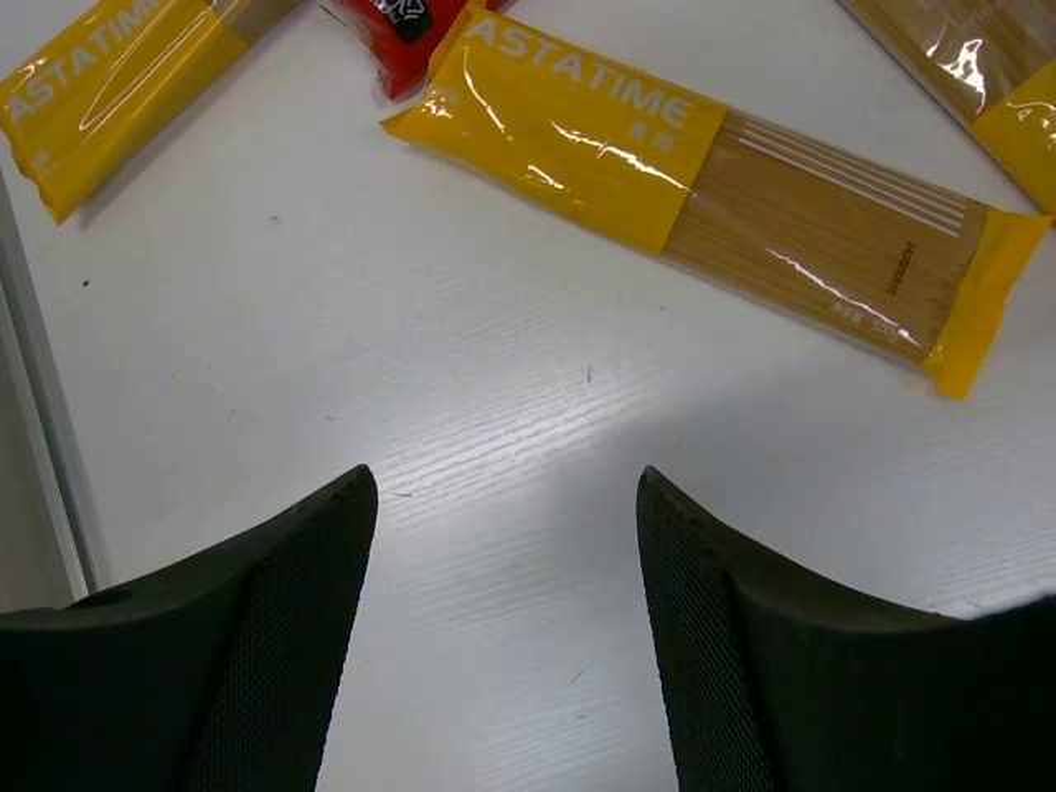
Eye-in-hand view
the yellow packet at column 870, row 251, width
a. 33.8 centimeters
b. 71.8 centimeters
c. 15.9 centimeters
d. 7.5 centimeters
Answer:
d.
Can u tell how long the yellow packet at column 870, row 251 is
a. 55.8 centimeters
b. 7.9 centimeters
c. 15.2 centimeters
d. 29.1 centimeters
Answer:
d.
